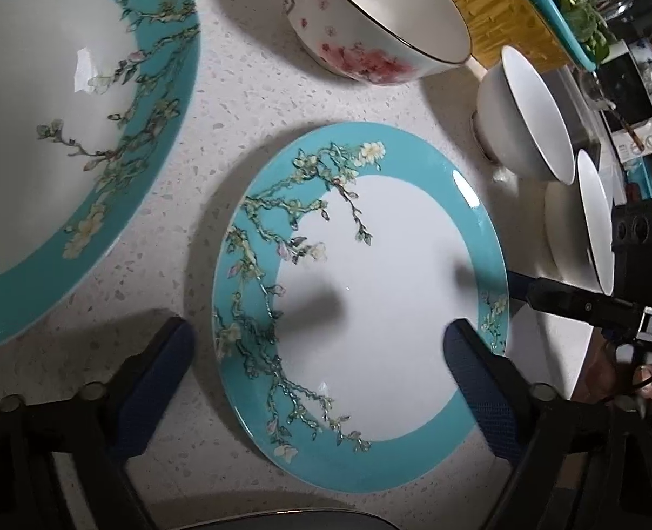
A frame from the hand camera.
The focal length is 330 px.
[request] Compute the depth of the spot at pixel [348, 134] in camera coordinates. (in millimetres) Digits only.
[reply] 166
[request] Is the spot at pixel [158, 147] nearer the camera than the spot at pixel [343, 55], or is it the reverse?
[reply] spot at pixel [158, 147]
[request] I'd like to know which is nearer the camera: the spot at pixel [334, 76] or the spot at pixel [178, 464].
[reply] spot at pixel [178, 464]
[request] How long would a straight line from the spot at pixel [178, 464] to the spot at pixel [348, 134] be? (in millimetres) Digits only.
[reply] 175
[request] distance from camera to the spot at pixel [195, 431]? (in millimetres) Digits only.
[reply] 116
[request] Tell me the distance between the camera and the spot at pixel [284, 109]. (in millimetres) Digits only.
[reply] 155
